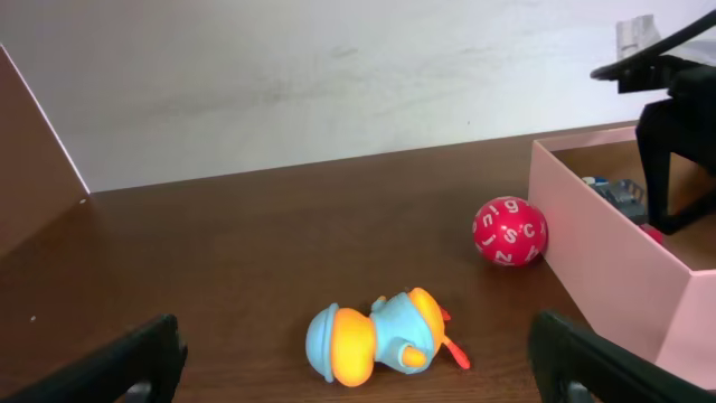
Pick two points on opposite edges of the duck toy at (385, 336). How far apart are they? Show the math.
True size: about 10.2 cm
Endpoints: (305, 349), (445, 327)
Apparent size = sqrt((445 - 305)^2 + (349 - 327)^2) = 142 px
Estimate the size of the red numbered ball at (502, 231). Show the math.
True size: about 6.2 cm
Endpoints: (473, 231), (546, 231)
Apparent size = 546 - 473 = 73 px
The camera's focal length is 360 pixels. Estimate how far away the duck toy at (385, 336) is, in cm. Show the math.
Depth = focal length * true size / apparent size = 360 * 10.2 / 142 = 25.9 cm
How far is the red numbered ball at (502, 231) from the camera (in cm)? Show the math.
Depth = focal length * true size / apparent size = 360 * 6.2 / 73 = 30.6 cm
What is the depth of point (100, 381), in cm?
6.6
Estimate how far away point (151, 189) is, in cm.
65.7
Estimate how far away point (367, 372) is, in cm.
24.8
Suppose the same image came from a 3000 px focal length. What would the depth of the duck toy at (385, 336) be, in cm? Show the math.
Depth = focal length * true size / apparent size = 3000 * 10.2 / 142 = 215.5 cm
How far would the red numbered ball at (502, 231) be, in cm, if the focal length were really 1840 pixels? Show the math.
Depth = focal length * true size / apparent size = 1840 * 6.2 / 73 = 156.3 cm
